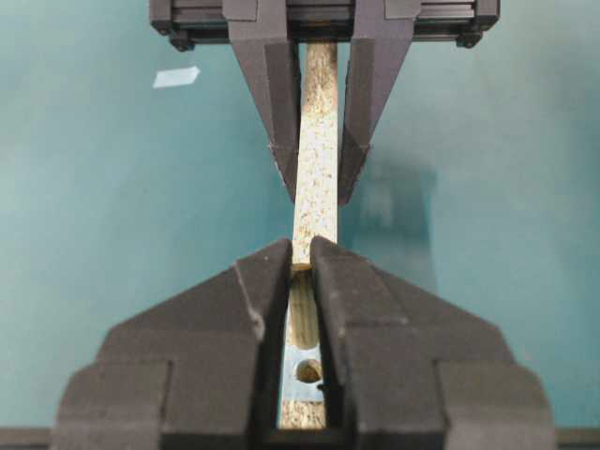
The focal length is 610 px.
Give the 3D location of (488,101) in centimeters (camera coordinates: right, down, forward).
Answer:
(12.1, -8.3, 38.3)

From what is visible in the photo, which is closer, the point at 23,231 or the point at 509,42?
the point at 23,231

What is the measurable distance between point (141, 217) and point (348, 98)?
0.119 meters

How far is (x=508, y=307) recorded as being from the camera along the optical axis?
0.274 meters

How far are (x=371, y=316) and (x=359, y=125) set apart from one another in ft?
0.655

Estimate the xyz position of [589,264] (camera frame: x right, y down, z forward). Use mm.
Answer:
(138, 15, 287)

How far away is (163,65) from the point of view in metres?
0.408

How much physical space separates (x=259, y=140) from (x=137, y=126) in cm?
7.5

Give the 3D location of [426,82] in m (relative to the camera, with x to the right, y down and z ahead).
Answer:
(0.086, -0.100, 0.403)

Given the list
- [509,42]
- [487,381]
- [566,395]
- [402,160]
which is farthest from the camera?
[509,42]

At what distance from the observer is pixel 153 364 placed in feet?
0.268

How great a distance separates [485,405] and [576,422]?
0.187 m

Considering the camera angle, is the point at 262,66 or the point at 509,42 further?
the point at 509,42

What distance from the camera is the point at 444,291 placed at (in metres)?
0.282

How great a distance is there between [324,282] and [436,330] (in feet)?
0.117

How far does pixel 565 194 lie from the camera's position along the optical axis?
1.053 ft

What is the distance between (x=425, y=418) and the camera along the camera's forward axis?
78mm

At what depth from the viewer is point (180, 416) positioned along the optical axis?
0.079 m

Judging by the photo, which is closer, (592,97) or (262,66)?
(262,66)

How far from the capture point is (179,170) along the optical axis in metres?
0.333

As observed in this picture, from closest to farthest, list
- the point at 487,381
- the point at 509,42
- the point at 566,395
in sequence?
the point at 487,381, the point at 566,395, the point at 509,42

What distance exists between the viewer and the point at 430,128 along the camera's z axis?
1.209 ft
